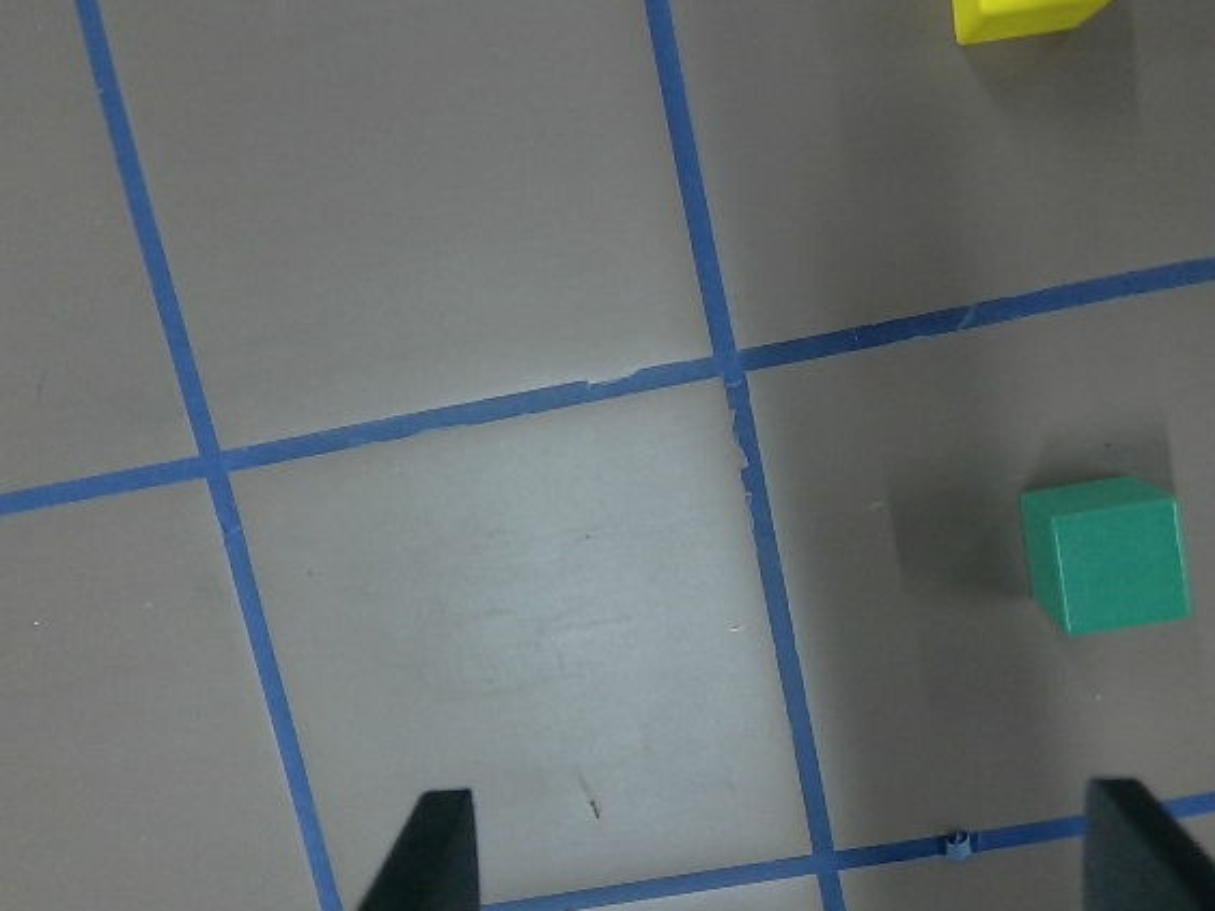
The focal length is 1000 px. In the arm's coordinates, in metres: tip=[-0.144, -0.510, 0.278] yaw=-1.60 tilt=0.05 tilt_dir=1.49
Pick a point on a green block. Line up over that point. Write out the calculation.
Green block: at (1104, 539)
Where the gripper would land: (760, 505)
Error right in the picture ≈ 0.133 m
Error up in the picture ≈ -0.007 m
Picture right, in the arm's axes = (cos(yaw), sin(yaw)) = (cos(-1.60), sin(-1.60)) = (-0.029, -1.000)
Picture up, in the arm's axes = (-sin(yaw), cos(yaw)) = (1.000, -0.029)
Move = error right × picture right + error up × picture up = 0.133 × (-0.029, -1.000) + (-0.007) × (1.000, -0.029) = (-0.011, -0.133) m
Goal = tip + move = (-0.144, -0.510) + (-0.011, -0.133) = (-0.155, -0.643) m
Length of the move = √((-0.011)² + (-0.133)²) = 0.133 m
Lined up already (within 0.02 m)? 0.133 ≥ 0.02, so no
